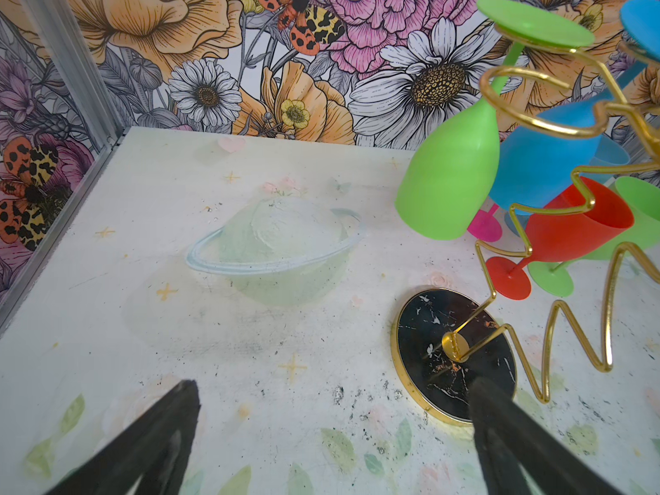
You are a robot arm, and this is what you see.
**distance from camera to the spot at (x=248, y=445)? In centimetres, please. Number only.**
28.5

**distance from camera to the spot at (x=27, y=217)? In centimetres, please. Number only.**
40.2

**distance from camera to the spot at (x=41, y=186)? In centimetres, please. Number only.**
42.3

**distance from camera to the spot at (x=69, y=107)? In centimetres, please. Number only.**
46.8

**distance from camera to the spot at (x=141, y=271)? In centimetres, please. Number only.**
37.3

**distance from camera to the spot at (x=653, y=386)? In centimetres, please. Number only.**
37.8

